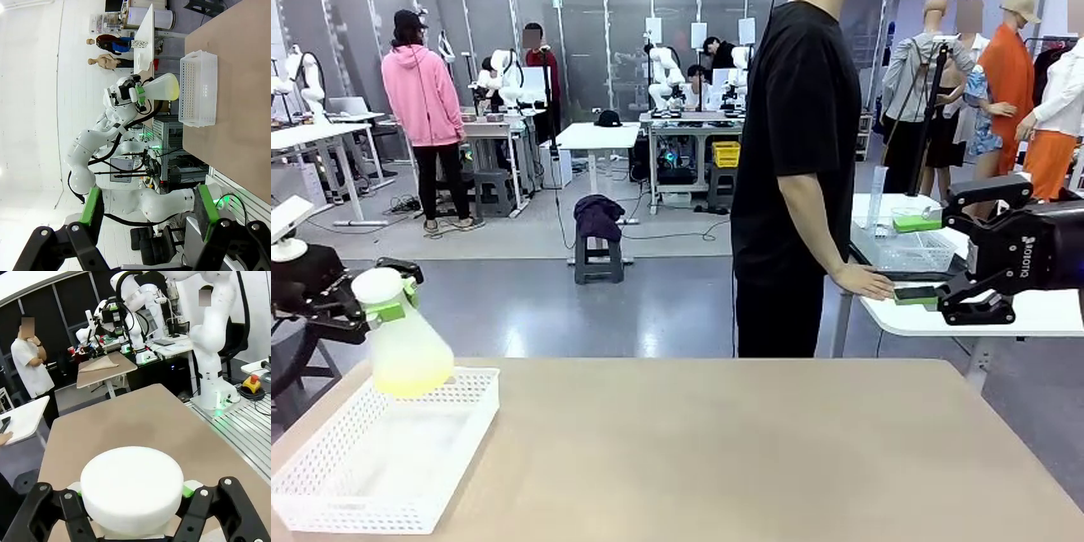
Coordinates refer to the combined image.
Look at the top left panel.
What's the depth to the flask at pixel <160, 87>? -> ~0.70 meters.
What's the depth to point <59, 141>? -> ~4.83 meters.
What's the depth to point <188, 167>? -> ~2.30 meters.
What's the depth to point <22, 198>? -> ~4.38 meters.
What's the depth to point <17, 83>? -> ~4.46 meters.
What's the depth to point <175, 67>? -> ~3.45 meters.
